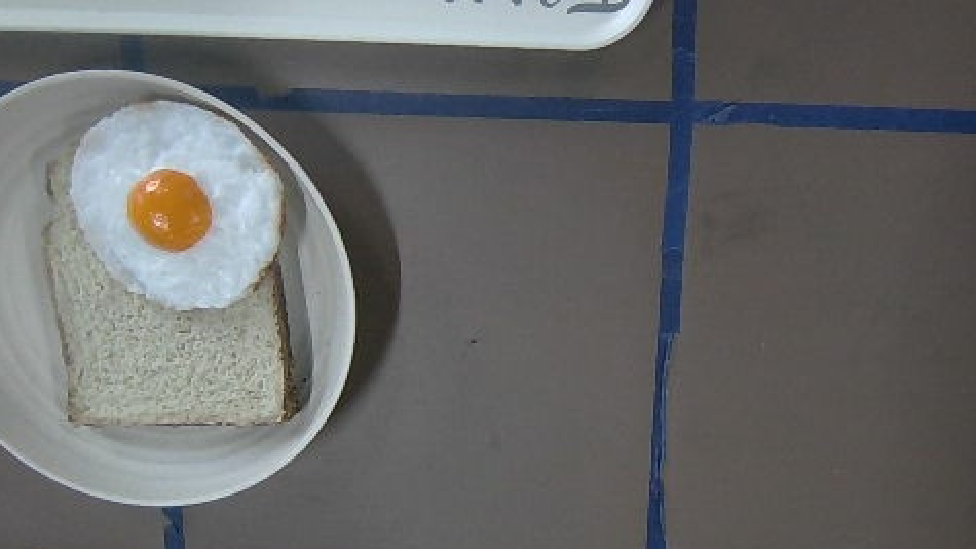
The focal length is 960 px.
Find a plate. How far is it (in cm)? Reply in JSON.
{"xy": [11, 364], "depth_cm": 45.0}
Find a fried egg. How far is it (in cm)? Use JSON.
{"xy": [175, 194], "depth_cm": 40.8}
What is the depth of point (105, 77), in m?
0.400
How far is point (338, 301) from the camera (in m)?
0.432
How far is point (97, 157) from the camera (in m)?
0.411
